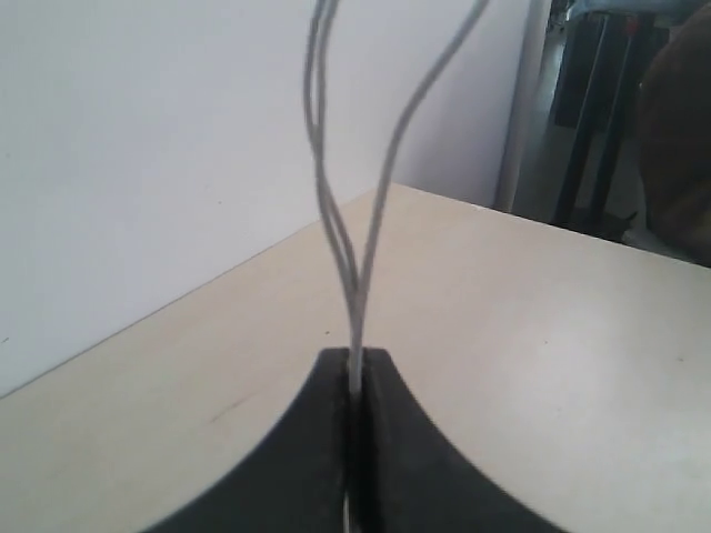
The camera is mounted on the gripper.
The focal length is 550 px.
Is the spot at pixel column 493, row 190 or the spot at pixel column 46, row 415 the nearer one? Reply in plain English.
Comparing the spot at pixel column 493, row 190 and the spot at pixel column 46, row 415, the smaller distance from the camera belongs to the spot at pixel column 46, row 415.
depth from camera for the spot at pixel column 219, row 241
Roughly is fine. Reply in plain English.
The camera is separated from the spot at pixel column 219, row 241 by 0.53 metres.
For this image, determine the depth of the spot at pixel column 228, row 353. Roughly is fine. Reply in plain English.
The camera sees the spot at pixel column 228, row 353 at a depth of 0.44 metres.
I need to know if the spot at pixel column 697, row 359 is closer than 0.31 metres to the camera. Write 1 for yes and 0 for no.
0
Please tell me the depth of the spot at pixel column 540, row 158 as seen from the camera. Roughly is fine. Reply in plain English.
The image puts the spot at pixel column 540, row 158 at a depth of 2.87 metres.
